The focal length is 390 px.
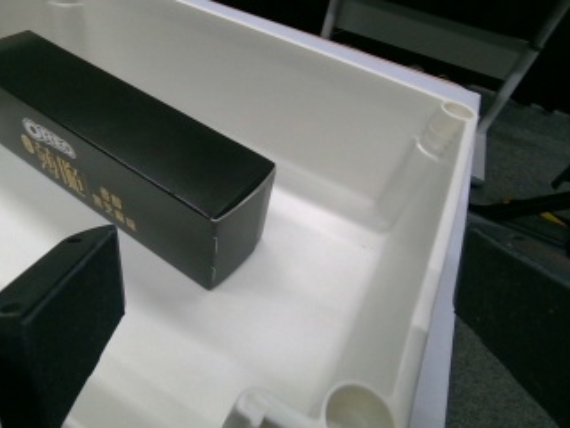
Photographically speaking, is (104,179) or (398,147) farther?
(398,147)

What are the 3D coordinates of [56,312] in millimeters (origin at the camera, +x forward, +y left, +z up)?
(63, 39, -17)

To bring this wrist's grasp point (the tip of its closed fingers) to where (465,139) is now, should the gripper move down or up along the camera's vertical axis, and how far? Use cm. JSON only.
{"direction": "up", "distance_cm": 4.1}

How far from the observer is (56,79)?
19.7 centimetres

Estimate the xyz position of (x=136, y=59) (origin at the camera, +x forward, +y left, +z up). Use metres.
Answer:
(0.278, 0.110, 0.114)

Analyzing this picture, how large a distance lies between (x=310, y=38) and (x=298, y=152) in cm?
24.9

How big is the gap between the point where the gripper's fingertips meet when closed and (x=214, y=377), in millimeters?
89

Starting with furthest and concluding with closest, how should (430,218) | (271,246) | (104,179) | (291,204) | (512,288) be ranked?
(291,204) > (271,246) > (104,179) > (430,218) > (512,288)

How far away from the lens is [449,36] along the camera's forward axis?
5.537ft

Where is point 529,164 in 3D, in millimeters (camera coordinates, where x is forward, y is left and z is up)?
(1781, -1071, 215)

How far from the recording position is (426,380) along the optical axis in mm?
188

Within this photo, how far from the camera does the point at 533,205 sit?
4.404ft

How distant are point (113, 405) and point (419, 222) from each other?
5.92 inches

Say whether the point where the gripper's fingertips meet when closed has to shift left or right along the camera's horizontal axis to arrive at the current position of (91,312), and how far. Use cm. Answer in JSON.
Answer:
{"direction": "left", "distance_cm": 3.8}

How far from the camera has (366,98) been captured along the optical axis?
229mm

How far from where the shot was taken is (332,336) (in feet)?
0.629

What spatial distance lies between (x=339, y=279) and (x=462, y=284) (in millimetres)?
124

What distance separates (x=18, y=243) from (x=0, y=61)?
0.102 metres

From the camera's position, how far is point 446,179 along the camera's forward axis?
173 mm

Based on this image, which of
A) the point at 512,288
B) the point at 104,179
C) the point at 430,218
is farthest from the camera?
the point at 104,179

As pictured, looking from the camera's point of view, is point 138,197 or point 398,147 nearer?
point 138,197

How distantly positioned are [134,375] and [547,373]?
14.6 centimetres

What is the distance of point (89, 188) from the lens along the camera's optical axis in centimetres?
19.7

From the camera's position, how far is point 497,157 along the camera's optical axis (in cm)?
176.7

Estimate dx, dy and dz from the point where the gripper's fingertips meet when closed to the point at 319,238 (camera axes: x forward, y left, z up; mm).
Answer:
(123, -21, -8)

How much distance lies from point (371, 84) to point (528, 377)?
18.0 cm
